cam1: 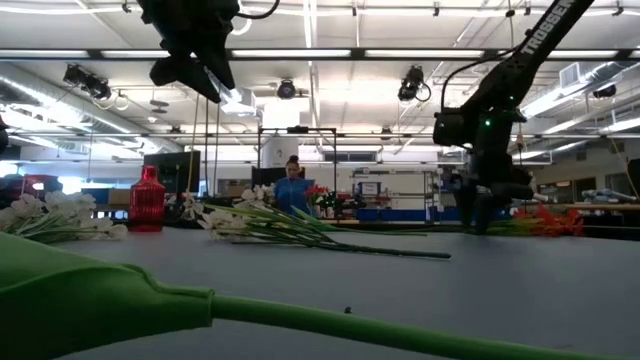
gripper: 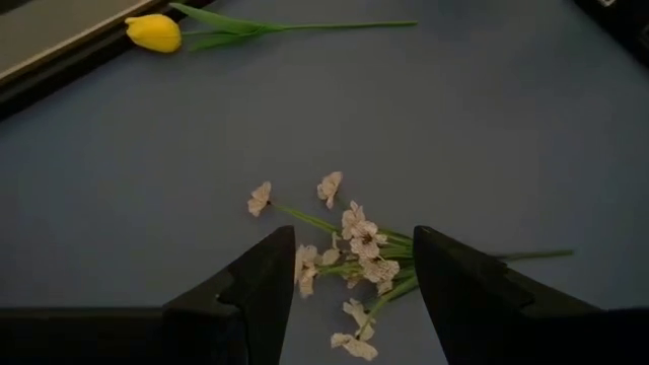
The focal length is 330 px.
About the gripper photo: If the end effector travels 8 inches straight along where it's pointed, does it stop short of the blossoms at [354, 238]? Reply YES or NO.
NO
